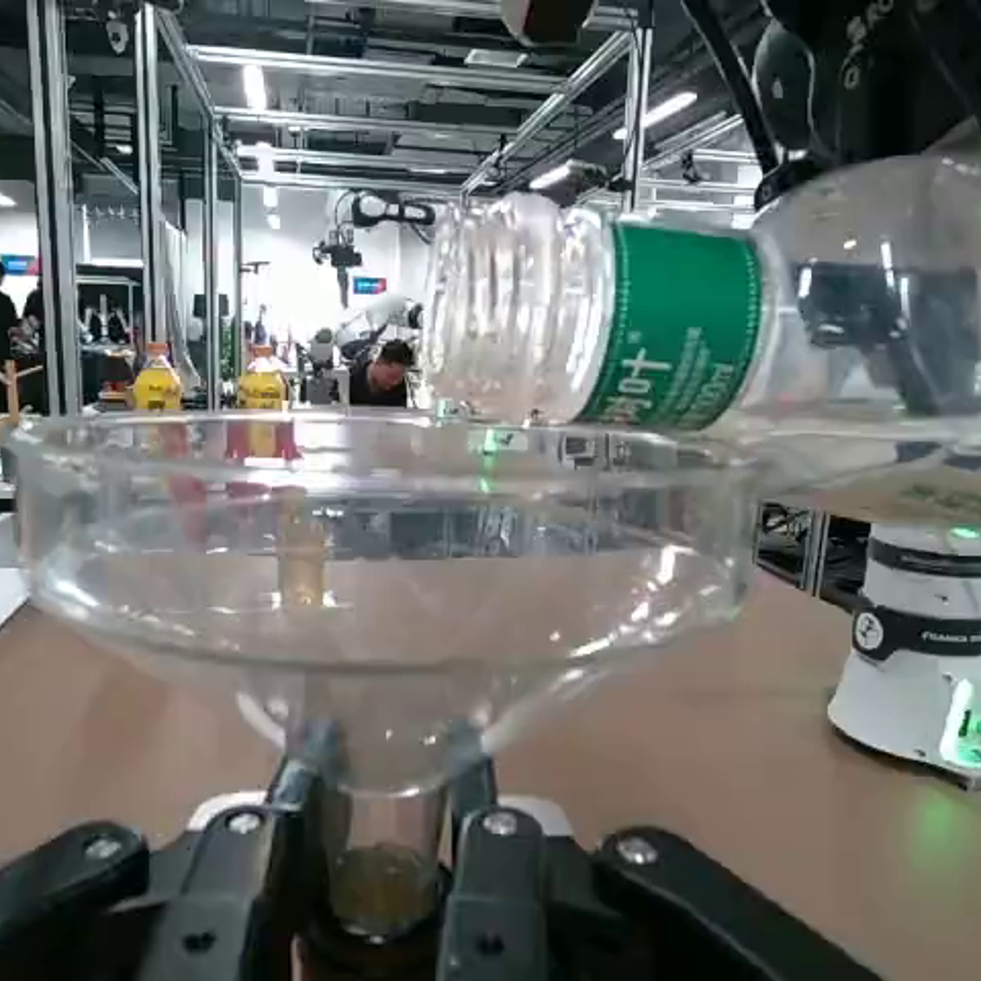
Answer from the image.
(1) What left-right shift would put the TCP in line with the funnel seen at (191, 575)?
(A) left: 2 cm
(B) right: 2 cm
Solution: (A)
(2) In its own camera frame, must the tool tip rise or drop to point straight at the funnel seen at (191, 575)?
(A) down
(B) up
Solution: (B)
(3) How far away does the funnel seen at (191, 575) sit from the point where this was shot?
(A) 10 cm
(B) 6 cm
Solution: (A)
